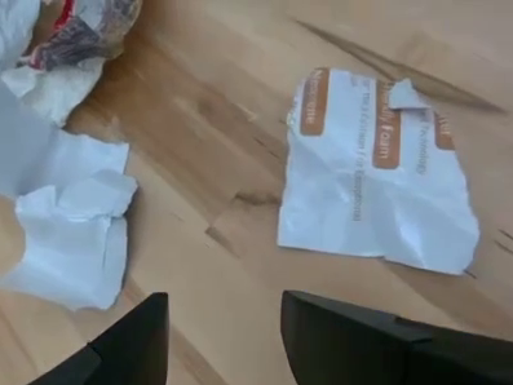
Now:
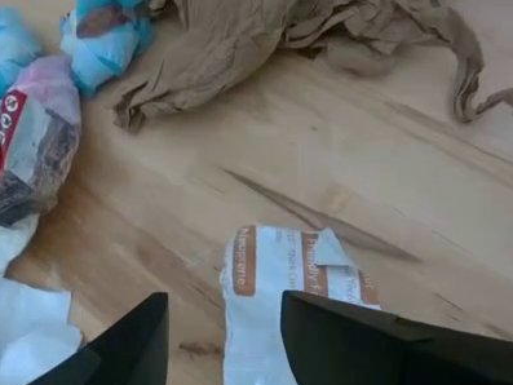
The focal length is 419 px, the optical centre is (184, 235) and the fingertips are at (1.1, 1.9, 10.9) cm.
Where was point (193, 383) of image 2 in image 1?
[246, 233]
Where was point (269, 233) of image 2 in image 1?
[343, 75]
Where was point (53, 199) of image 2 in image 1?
[119, 47]
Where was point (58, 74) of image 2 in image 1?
out of view
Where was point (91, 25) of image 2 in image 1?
out of view
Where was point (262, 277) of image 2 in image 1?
[332, 118]
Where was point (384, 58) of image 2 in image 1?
out of view
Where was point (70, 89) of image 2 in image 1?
out of view
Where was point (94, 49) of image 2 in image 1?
out of view
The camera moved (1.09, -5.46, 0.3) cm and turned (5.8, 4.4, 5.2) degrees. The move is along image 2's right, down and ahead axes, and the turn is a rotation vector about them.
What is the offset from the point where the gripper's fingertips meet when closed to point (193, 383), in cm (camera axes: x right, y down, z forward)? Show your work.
Same point in image 1: (246, 233)
Lens distortion: small
With the camera's turn undone = (246, 233) rotated by (-5.8, -4.4, -5.2) degrees = (215, 271)
Disparity in y = 271 − 383 = -112 px
Pixels from centre = 271 − 235 = 36 px
Depth = (focal length × move down − pixels from centre × move ahead) ÷ disparity = (419 × (-5.46) − 36 × 0.3) ÷ (-112) = (-2287.74 − 10.8) ÷ (-112) = -2298.54 ÷ (-112) = 20.5 cm
Right of the camera = (x − centre x) × depth ÷ focal length = (193 − 184) × 20.5 ÷ 419 = 0.4 cm
Down from the camera = (y − centre y) × depth ÷ focal length = (383 − 235) × 20.5 ÷ 419 = 7.2 cm
Offset = (right, down, depth) − fingertips = (0.4, 7.2, 20.5) − (1.1, 1.9, 10.9) = (-0.7, 5.3, 9.6) cm
Would the fingertips close on that exact spot? no
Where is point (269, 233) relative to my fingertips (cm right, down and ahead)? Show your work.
Same point in image 1: (343, 75)
Lens distortion: small
With the camera's turn undone = (343, 75) rotated by (-5.8, -4.4, -5.2) degrees = (290, 114)
Disparity in y = 114 − 233 = -119 px
Pixels from centre = 114 − 235 = -121 px
Depth = (focal length × move down − pixels from centre × move ahead) ÷ disparity = (419 × (-5.46) − (-121) × 0.3) ÷ (-119) = (-2287.74 − (-36.3)) ÷ (-119) = -2251.44 ÷ (-119) = 18.9 cm
Right of the camera = (x − centre x) × depth ÷ focal length = (269 − 184) × 18.9 ÷ 419 = 3.8 cm
Down from the camera = (y − centre y) × depth ÷ focal length = (233 − 235) × 18.9 ÷ 419 = -0.1 cm
Offset = (right, down, depth) − fingertips = (3.8, -0.1, 18.9) − (1.1, 1.9, 10.9) = (2.7, -2.0, 8.0) cm
Would the fingertips close on that exact spot? no
